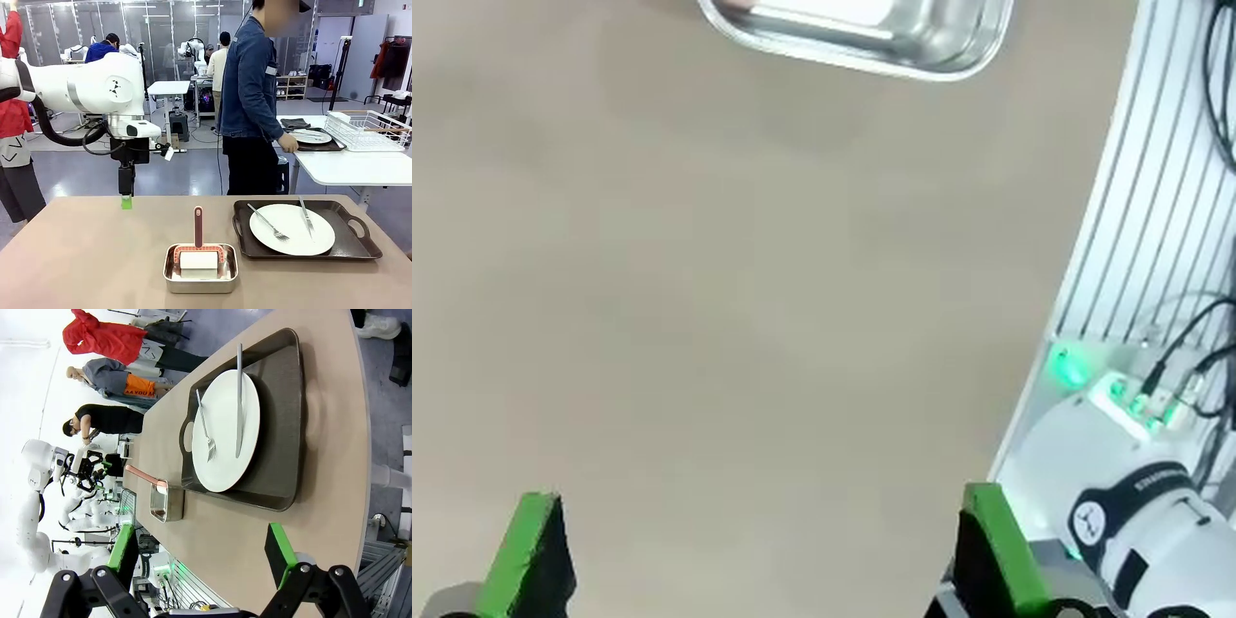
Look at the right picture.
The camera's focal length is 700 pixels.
- point [1146, 458] distance from lens (centimeters): 56.8
- Distance (point [700, 128], point [815, 178]) (centimeters): 6.0
- point [815, 178] depth (from camera) (centimeters): 32.7
- point [1002, 547] depth (from camera) (centimeters): 11.8
